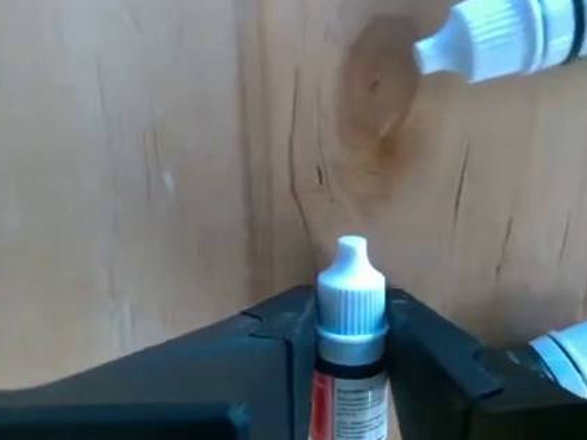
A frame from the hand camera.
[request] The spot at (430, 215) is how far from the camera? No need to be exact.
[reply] Close to 0.10 m.
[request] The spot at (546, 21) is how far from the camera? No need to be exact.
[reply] Close to 0.07 m.
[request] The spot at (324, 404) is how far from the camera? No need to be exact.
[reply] Close to 0.09 m.
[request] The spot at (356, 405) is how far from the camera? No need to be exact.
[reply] Close to 0.09 m.
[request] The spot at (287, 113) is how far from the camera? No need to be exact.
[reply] Close to 0.09 m.
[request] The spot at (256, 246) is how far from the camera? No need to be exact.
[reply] Close to 0.10 m.
